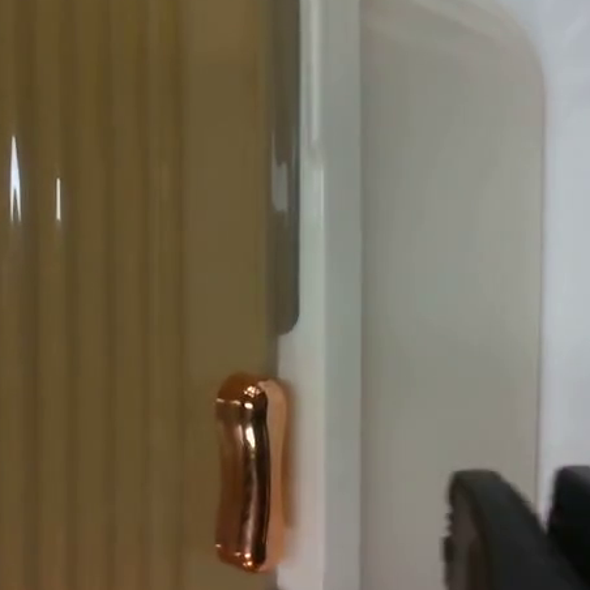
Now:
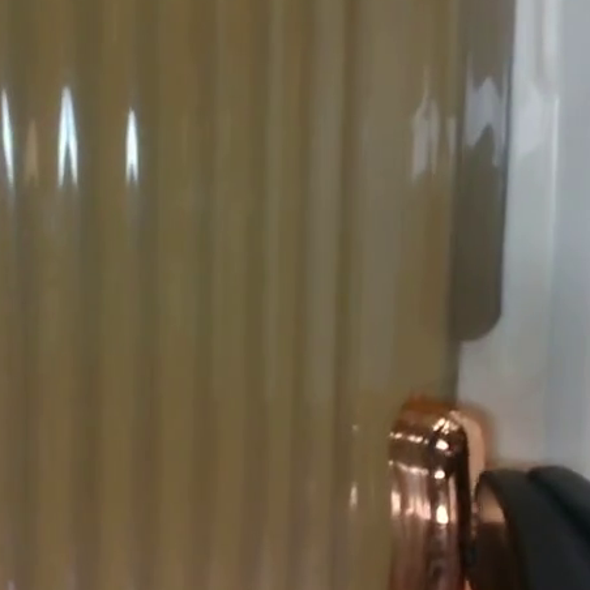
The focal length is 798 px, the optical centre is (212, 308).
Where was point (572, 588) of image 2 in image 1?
on the gripper
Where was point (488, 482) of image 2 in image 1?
on the gripper
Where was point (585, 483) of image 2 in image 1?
on the gripper
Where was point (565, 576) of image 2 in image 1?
on the gripper
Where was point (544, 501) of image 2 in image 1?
on the gripper
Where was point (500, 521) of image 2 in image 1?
on the gripper
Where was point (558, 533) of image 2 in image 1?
on the gripper
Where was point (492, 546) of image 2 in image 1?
on the gripper
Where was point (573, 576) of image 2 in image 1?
on the gripper
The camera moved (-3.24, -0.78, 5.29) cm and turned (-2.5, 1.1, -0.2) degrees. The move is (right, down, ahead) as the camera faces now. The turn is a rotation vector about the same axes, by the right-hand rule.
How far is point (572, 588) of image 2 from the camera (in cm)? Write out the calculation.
Same point in image 1: it moves with the camera, so can't triangulate
Depth ≈ 8.4 cm
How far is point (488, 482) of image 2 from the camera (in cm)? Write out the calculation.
Same point in image 1: it moves with the camera, so can't triangulate
Depth ≈ 11.3 cm
